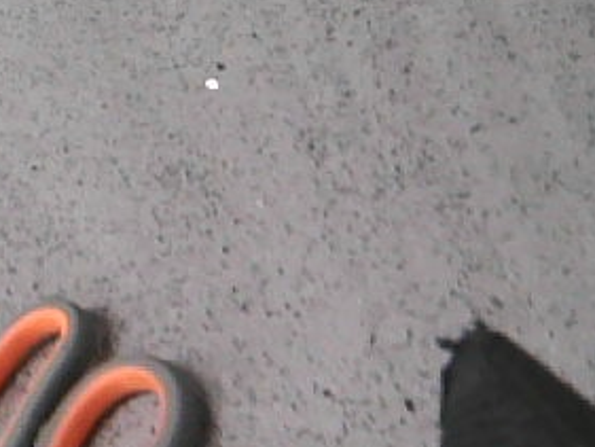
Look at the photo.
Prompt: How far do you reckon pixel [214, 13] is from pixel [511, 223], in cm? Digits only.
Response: 15.7

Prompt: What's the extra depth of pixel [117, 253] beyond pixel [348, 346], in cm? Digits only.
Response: 5.2

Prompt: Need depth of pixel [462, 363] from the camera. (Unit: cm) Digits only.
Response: 11.0

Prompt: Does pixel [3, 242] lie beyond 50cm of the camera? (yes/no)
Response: No

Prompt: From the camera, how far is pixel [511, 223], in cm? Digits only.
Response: 27.6

